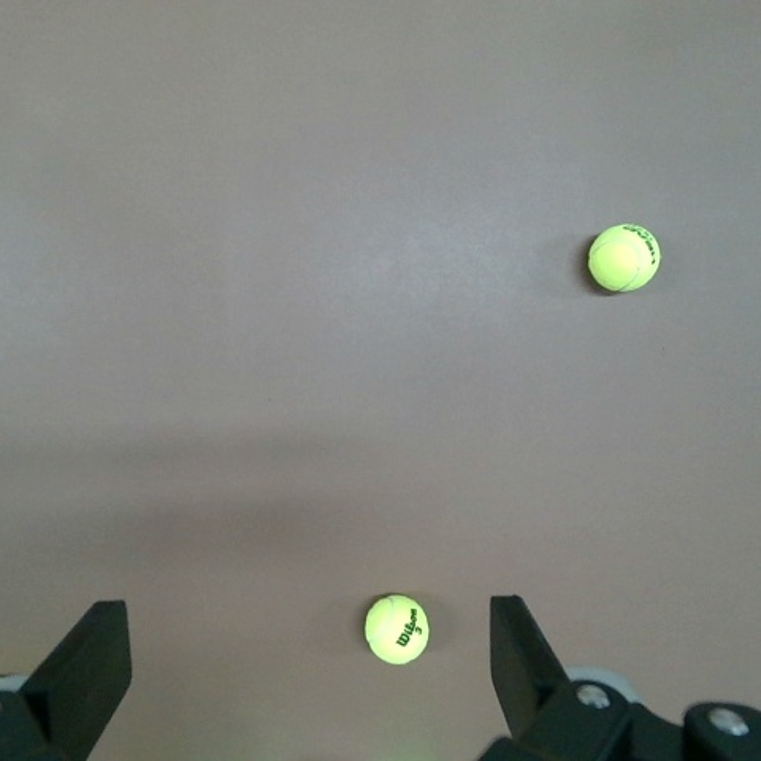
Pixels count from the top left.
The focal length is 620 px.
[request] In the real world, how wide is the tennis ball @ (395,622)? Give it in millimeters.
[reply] Approx. 67 mm
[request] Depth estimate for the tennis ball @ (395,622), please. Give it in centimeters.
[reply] Approx. 63.5 cm
